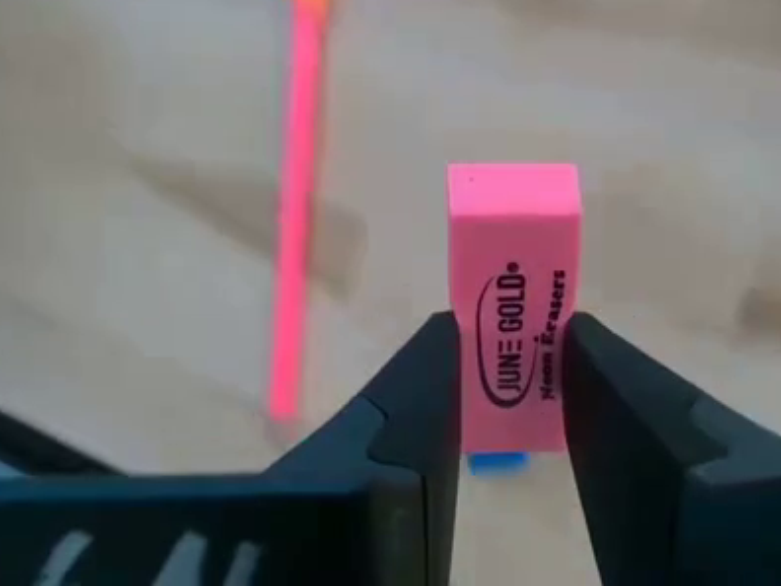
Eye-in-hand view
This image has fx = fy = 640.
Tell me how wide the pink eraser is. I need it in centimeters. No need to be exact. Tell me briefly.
I'd estimate 2 cm.
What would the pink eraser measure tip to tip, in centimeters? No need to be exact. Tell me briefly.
5 cm.
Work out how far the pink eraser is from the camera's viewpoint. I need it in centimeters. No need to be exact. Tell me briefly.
It's about 9 cm away.
